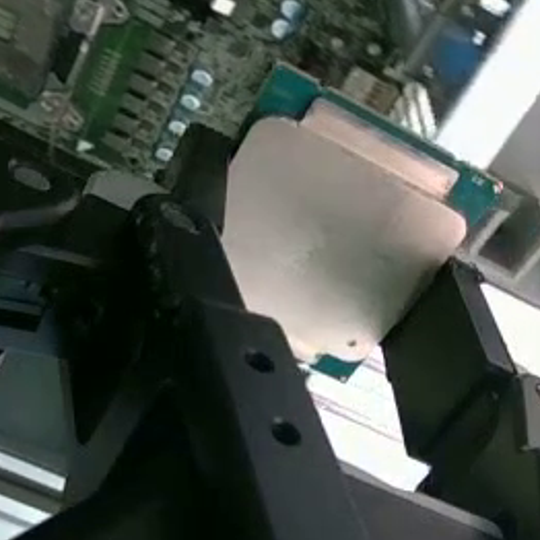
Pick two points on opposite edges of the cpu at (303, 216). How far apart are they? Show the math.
Actual span ≈ 4.1 cm
Endpoints: (228, 173), (423, 285)
Span in pixels = sqrt((423 - 228)^2 + (285 - 173)^2) = 225 px
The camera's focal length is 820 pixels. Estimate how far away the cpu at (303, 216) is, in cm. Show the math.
Distance = focal length * actual span / span in pixels = 820 * 4.1 / 225 = 14.9 cm
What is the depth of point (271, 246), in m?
0.14
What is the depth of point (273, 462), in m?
0.07
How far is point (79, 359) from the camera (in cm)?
10.8
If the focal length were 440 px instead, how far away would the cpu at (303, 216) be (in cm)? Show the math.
Distance = focal length * actual span / span in pixels = 440 * 4.1 / 225 = 8.0 cm
